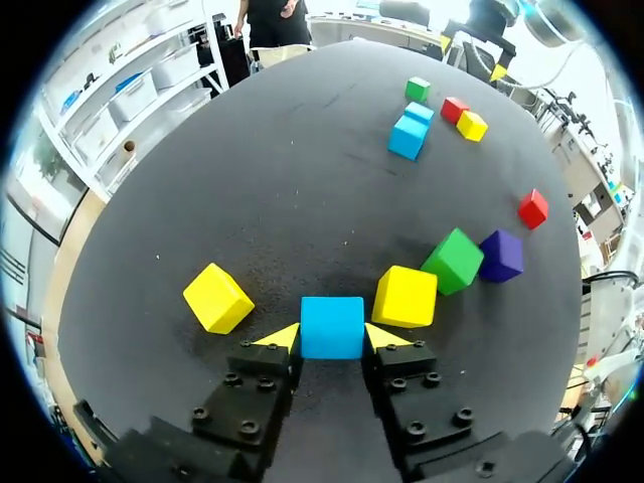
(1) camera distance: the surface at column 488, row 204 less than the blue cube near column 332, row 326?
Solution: Nope.
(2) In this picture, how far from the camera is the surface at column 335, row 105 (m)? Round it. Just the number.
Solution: 0.24
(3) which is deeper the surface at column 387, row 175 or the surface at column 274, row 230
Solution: surface at column 387, row 175
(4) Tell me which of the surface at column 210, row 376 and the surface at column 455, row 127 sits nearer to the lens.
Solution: surface at column 210, row 376
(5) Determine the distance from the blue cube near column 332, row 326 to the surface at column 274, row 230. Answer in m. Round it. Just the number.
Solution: 0.09
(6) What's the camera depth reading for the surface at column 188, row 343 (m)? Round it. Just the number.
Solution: 0.12
